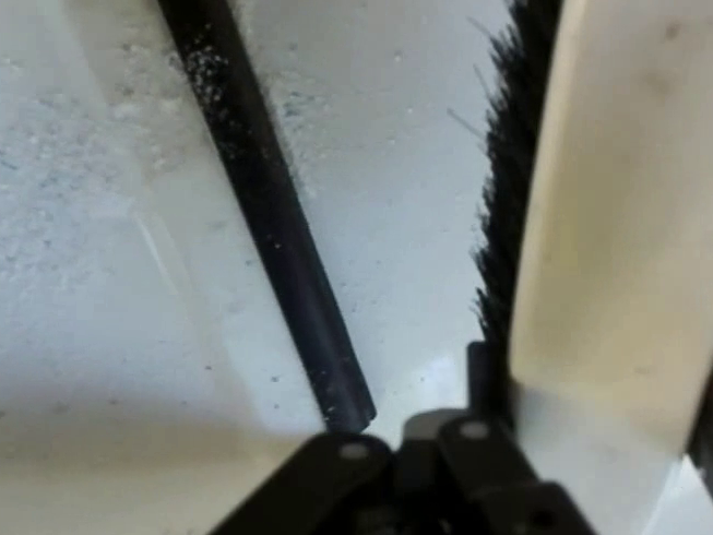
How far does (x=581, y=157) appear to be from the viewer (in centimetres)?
12.8

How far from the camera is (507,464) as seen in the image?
4.42 inches

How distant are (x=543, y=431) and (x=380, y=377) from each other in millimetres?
142

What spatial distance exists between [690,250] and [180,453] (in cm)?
19.8

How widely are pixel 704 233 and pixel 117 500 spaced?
8.19 inches

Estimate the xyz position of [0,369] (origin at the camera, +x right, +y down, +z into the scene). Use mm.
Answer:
(-111, 32, 264)

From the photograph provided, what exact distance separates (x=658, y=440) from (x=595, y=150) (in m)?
0.058

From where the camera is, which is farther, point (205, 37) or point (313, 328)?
point (313, 328)

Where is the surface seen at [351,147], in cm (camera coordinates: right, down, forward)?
(-0.1, -3.7, 25.4)

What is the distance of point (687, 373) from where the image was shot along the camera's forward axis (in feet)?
0.460

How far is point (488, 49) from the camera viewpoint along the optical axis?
0.815ft

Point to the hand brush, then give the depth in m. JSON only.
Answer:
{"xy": [652, 193], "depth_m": 0.130}

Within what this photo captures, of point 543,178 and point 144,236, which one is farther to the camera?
point 144,236

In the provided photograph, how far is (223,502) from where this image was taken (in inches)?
10.27

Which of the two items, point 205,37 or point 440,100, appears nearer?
point 205,37

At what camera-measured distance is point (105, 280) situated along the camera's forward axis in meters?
0.256

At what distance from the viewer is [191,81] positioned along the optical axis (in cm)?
23.6

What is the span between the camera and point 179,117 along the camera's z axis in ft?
0.784
